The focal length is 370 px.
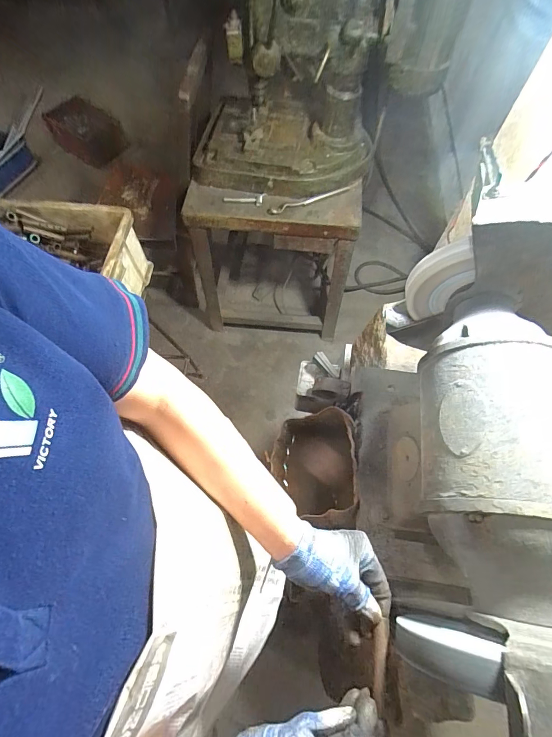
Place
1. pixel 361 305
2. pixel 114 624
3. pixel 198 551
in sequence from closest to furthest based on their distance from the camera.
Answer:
pixel 114 624, pixel 198 551, pixel 361 305

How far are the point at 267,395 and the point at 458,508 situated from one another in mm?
1168

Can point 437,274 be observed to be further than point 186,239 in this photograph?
No

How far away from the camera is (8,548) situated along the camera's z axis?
17.3 centimetres

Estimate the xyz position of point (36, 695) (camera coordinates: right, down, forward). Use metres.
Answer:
(-0.114, 0.156, 0.175)

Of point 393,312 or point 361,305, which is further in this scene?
point 361,305

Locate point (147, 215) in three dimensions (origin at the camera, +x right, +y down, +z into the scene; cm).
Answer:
(-46.3, -55.2, 132.3)

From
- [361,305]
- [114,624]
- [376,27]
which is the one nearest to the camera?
[114,624]

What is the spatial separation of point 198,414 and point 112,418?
120 mm

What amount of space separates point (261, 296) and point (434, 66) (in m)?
1.008

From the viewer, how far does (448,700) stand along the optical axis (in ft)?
1.810

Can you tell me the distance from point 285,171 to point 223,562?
3.319 feet

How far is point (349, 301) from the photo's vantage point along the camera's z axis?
1.748 m

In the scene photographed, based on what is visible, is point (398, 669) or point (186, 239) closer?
point (398, 669)

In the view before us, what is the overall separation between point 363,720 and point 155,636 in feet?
0.697

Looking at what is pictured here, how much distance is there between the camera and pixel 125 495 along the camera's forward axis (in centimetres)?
25.9

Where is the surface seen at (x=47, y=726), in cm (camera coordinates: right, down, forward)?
(-11.5, 17.9, 18.4)

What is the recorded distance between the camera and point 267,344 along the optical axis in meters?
1.582

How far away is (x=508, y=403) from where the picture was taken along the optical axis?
1.166 ft

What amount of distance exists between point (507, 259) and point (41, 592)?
0.512 m

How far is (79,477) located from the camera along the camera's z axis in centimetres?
21.5

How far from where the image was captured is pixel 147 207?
52.51 inches

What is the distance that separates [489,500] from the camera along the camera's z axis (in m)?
0.327
